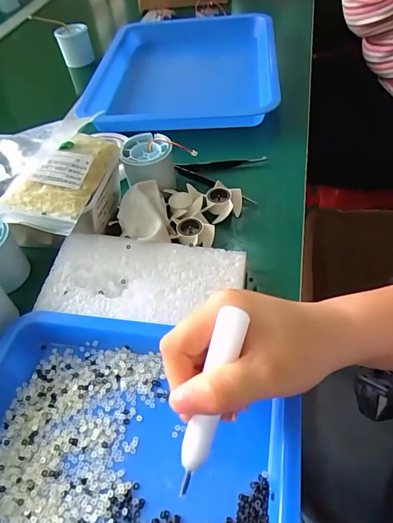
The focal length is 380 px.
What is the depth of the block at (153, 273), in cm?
31.9
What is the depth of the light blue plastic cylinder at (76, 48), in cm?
67.3
